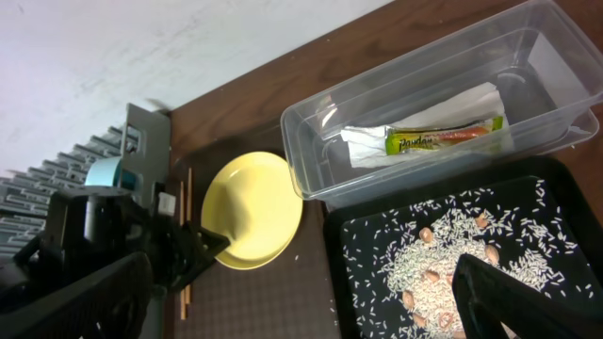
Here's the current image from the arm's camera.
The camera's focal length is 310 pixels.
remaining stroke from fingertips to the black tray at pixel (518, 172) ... 25 cm
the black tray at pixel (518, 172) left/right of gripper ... Right
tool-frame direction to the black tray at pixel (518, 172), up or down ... Down
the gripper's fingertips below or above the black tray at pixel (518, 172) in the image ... Below
